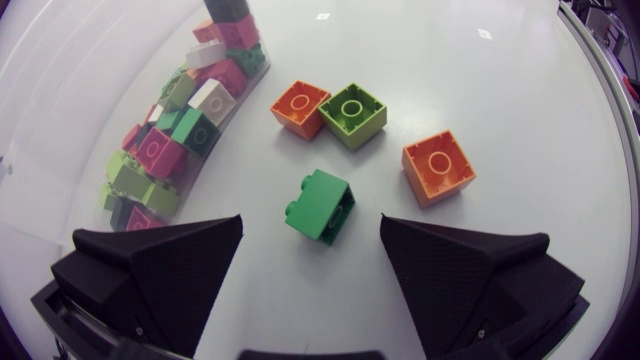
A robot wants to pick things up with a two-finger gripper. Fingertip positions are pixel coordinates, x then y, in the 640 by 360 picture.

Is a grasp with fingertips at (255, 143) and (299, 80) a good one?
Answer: No

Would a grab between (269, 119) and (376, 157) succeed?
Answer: Yes

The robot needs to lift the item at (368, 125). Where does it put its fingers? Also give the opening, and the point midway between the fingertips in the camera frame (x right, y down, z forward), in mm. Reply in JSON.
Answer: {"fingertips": [[272, 125], [394, 113]], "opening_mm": 90, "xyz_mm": [14, -31, 158]}

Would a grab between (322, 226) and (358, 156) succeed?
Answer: No

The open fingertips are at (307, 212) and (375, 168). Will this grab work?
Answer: No

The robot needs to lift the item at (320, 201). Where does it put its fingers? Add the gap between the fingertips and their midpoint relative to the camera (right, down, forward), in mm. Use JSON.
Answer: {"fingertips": [[291, 195], [359, 231]], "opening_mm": 47, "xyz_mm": [7, 28, 128]}

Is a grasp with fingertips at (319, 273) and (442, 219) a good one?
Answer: No

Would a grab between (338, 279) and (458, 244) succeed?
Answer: No

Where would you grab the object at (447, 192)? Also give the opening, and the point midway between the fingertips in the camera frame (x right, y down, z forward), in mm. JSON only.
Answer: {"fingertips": [[393, 192], [468, 158]], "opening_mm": 54, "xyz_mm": [72, 7, 119]}

